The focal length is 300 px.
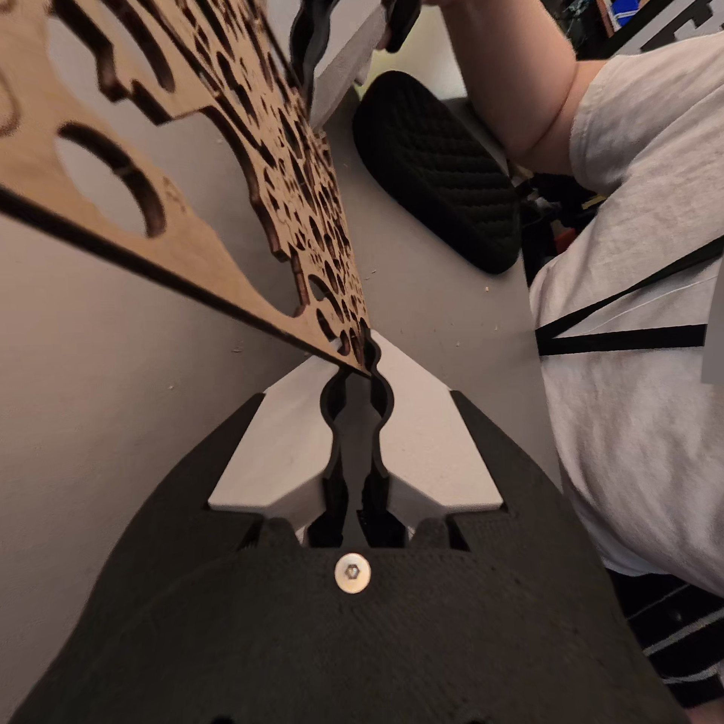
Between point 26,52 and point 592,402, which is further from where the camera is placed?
point 592,402

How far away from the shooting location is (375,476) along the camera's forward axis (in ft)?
0.24

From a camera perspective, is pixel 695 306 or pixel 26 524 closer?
pixel 26 524

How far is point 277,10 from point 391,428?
217mm

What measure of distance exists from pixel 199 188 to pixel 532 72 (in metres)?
0.34

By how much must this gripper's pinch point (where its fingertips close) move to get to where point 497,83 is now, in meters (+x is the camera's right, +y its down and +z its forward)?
(0.133, -0.259, 0.145)

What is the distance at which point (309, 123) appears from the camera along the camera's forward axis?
167 millimetres

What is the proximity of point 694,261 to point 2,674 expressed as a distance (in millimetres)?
396

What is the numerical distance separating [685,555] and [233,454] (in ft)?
1.05

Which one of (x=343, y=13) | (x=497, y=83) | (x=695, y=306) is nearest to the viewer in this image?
(x=343, y=13)

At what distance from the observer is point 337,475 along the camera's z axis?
0.08 metres

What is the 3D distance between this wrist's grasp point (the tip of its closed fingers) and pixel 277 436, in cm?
8.3

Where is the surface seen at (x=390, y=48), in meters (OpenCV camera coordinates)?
(0.019, -0.209, 0.203)

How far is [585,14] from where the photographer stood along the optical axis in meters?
2.38

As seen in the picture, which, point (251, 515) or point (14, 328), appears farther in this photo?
point (14, 328)

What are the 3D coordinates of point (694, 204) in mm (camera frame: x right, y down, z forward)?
(256, -122, 235)

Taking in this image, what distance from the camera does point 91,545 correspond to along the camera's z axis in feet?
0.33

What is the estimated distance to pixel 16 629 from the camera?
87 millimetres

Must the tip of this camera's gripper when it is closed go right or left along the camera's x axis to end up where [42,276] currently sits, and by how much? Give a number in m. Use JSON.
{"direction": "left", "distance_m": 0.115}

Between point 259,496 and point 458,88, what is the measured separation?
0.45 meters

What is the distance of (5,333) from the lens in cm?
10.1

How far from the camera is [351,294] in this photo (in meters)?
0.14

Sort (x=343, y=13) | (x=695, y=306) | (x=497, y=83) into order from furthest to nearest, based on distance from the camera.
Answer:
(x=497, y=83), (x=695, y=306), (x=343, y=13)

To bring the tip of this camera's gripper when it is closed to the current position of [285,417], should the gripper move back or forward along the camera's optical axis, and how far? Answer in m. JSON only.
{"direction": "back", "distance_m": 0.066}

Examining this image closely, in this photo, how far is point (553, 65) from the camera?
0.949ft

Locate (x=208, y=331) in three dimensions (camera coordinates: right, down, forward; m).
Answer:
(-0.068, -0.014, 0.135)

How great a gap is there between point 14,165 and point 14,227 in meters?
0.13
